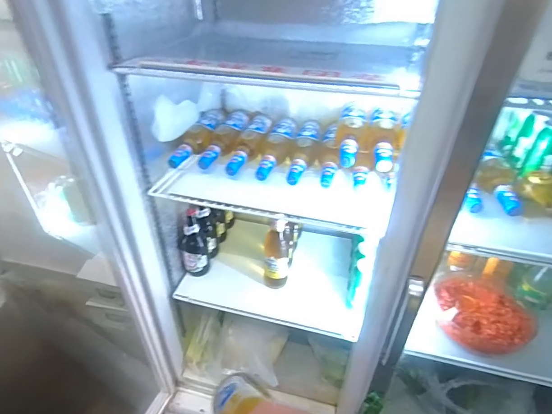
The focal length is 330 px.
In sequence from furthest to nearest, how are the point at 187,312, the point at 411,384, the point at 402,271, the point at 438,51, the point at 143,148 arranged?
the point at 187,312 → the point at 411,384 → the point at 143,148 → the point at 402,271 → the point at 438,51

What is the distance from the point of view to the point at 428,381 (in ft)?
3.334

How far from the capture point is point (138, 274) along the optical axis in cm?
78.3

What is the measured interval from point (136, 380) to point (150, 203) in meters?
1.143

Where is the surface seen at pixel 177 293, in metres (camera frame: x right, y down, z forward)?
(-0.281, 0.247, 0.951)

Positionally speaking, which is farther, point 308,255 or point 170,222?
point 308,255

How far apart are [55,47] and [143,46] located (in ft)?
0.674

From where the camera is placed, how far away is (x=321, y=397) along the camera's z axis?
3.556 ft

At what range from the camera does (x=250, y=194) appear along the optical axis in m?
0.842

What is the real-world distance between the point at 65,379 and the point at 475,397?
1.519m

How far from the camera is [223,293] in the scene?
0.970 m

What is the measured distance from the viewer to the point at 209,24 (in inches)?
34.38

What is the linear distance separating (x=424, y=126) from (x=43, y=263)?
68.13 inches

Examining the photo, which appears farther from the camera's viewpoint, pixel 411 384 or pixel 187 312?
pixel 187 312

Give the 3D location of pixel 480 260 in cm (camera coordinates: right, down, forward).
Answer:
(59.9, 15.8, 97.3)

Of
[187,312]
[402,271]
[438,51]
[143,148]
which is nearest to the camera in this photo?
[438,51]

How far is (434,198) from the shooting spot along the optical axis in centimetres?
46.8

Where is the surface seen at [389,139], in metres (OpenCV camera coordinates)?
(0.252, -0.149, 0.735)

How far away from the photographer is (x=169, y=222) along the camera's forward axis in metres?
0.886

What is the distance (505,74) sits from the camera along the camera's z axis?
0.360m

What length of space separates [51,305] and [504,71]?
1913 millimetres

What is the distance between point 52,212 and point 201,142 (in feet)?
2.350
